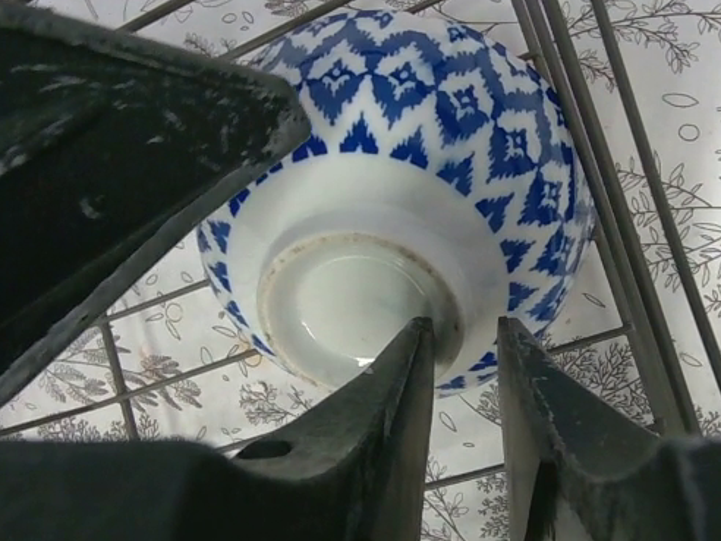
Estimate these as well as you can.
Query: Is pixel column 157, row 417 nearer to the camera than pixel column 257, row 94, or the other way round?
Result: pixel column 257, row 94
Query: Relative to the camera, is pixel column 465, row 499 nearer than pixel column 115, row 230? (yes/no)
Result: no
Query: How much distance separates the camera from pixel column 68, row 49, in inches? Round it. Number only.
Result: 4
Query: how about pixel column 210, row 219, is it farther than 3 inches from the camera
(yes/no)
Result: yes
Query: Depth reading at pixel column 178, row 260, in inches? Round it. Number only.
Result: 11
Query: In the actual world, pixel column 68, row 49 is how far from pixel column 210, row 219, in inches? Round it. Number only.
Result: 3
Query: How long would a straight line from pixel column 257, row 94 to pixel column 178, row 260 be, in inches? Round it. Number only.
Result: 7
